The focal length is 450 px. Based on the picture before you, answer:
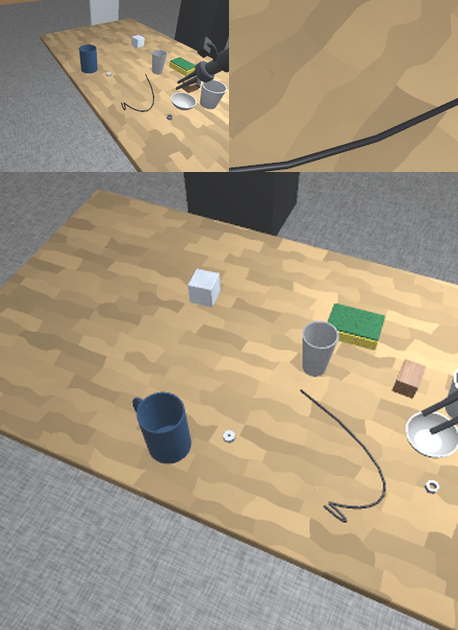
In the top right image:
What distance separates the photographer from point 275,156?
0.278m

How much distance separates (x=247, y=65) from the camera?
0.314 meters

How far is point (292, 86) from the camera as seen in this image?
315 mm

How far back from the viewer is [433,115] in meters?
0.332

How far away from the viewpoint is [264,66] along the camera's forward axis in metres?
0.318

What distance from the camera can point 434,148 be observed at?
0.319 meters

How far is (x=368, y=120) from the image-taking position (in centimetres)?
31.6
